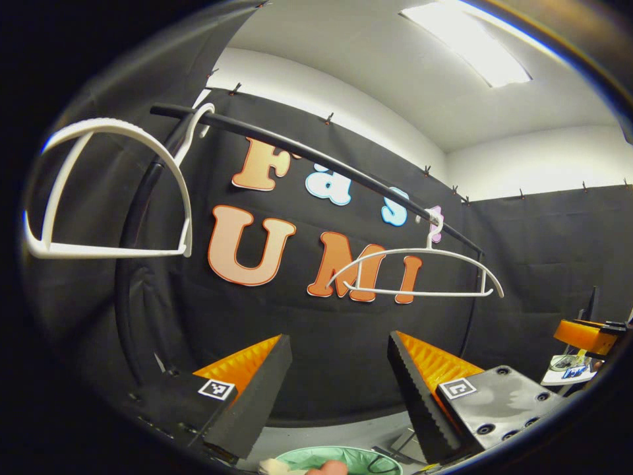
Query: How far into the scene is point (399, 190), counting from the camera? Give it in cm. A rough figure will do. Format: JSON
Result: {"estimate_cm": 109}
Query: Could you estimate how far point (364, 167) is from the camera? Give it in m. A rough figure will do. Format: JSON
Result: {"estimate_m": 1.03}
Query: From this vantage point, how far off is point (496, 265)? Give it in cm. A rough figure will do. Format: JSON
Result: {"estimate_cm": 97}
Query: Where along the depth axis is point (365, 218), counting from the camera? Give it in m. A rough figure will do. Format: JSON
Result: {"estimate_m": 0.97}
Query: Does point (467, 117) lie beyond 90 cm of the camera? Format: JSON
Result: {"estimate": true}
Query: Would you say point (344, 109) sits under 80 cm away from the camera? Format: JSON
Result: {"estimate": false}
